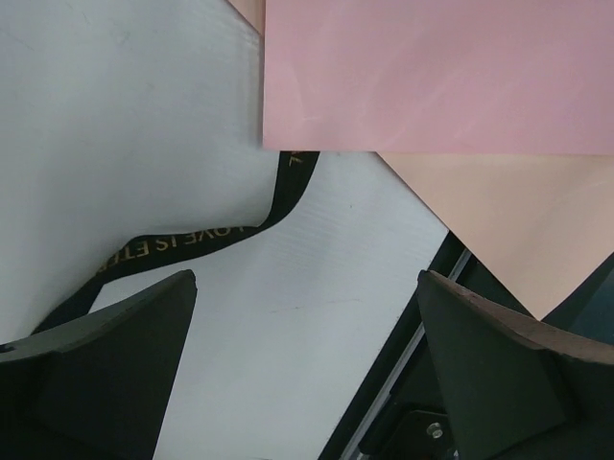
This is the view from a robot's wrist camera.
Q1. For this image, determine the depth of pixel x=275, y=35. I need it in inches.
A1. 7.5

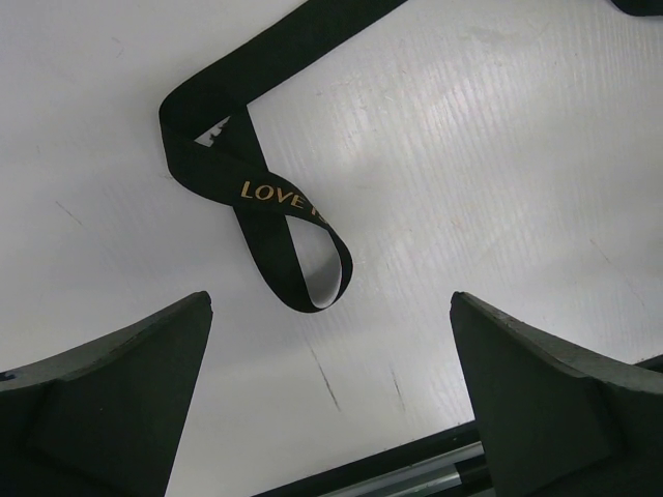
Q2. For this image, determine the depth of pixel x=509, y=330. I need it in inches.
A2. 4.0

